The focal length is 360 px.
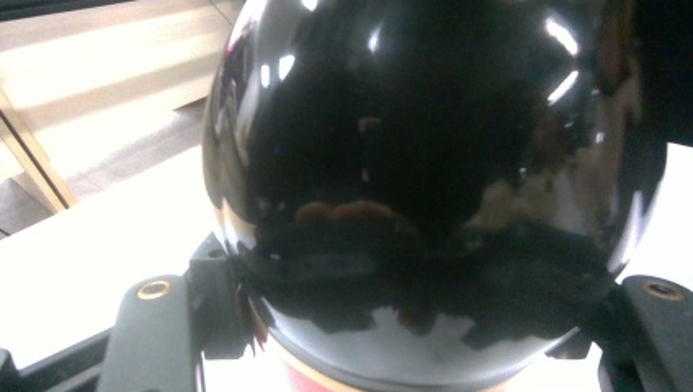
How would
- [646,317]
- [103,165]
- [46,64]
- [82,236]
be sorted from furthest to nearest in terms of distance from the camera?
[103,165] → [46,64] → [82,236] → [646,317]

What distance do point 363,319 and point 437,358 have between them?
0.017 m

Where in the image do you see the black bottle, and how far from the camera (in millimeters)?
(424,147), 46 millimeters

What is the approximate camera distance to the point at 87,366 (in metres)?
0.065

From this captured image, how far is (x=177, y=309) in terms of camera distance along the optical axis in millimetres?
66

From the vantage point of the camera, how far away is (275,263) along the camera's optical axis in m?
0.062

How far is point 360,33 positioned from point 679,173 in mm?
394

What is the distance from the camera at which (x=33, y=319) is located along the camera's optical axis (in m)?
0.213

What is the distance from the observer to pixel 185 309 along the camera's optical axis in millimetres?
66

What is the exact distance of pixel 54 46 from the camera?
103.4cm

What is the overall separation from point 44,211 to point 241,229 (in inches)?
65.72

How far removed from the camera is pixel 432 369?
0.221ft

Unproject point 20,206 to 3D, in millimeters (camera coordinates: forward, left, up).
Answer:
(1337, 1239, -39)

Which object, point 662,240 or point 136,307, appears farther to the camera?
point 662,240

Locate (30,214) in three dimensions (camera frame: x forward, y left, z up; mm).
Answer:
(1306, 1174, -68)

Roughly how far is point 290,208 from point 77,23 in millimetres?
1365

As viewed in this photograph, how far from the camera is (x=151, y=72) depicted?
4.165 feet
